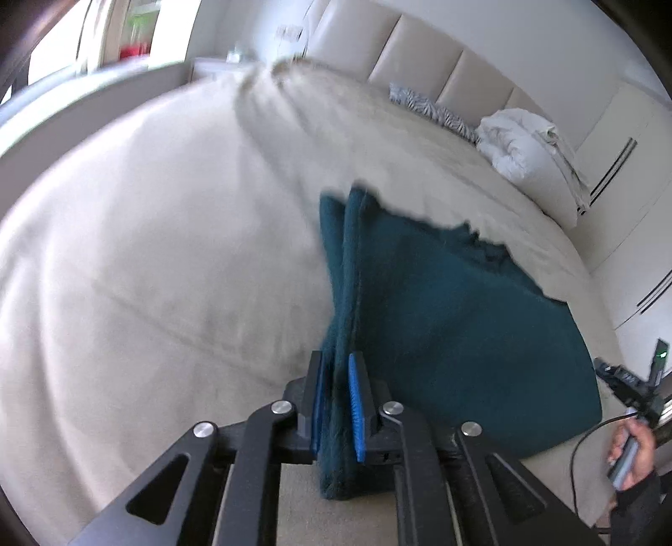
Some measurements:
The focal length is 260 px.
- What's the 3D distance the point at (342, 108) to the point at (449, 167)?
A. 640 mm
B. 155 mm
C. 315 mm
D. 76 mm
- C. 315 mm
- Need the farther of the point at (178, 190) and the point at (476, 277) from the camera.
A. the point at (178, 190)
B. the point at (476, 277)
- B. the point at (476, 277)
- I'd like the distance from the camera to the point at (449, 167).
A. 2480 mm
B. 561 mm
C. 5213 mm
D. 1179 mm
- B. 561 mm
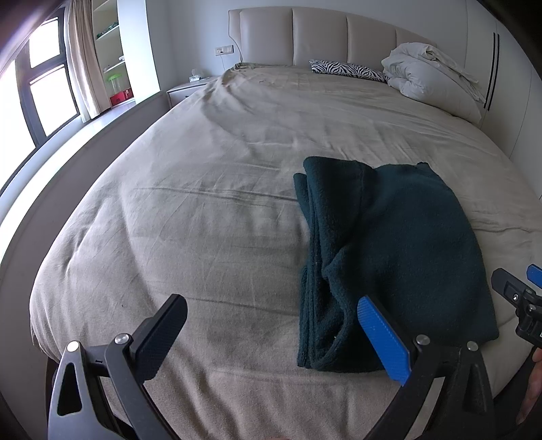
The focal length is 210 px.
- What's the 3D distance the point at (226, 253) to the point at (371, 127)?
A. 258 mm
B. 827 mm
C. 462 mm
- C. 462 mm
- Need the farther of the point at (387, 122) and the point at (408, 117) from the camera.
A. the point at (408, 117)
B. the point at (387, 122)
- A. the point at (408, 117)
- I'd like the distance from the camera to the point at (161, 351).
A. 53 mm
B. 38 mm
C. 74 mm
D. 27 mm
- C. 74 mm
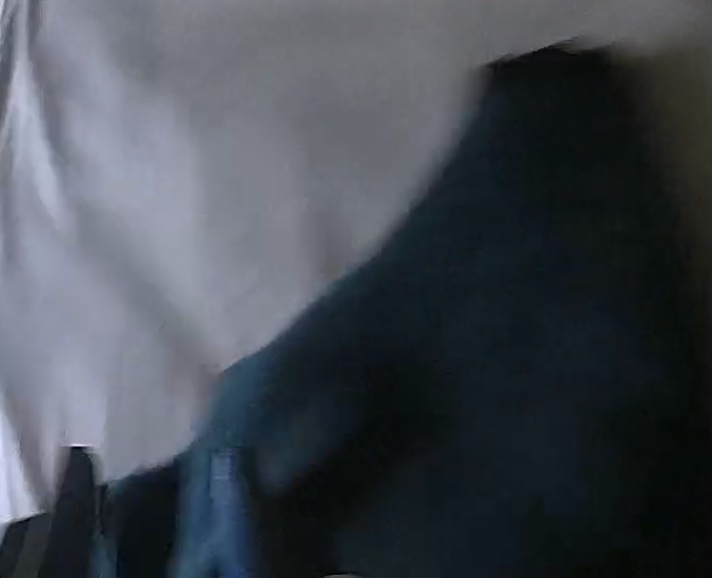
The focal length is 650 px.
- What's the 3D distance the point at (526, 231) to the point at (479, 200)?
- 16 mm.
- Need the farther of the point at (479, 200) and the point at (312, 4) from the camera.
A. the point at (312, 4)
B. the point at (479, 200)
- A. the point at (312, 4)
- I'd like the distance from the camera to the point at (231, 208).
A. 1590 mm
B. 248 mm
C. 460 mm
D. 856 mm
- B. 248 mm
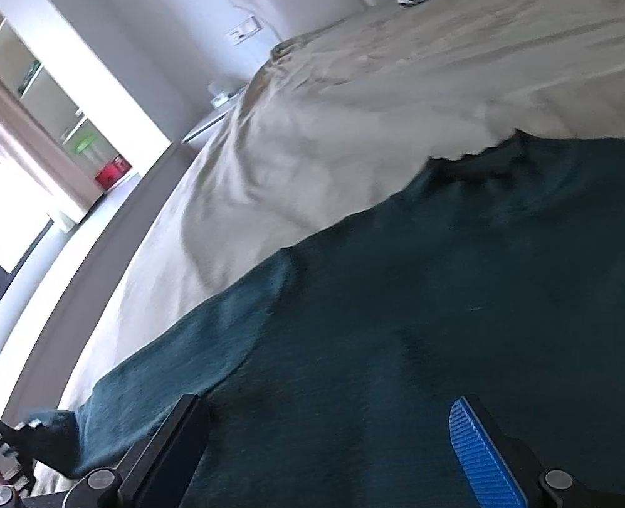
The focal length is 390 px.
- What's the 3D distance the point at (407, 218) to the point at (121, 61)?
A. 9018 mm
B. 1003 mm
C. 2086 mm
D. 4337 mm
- C. 2086 mm
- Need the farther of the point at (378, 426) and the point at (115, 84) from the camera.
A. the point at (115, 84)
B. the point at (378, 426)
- A. the point at (115, 84)
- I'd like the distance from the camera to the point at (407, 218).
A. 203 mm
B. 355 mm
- B. 355 mm
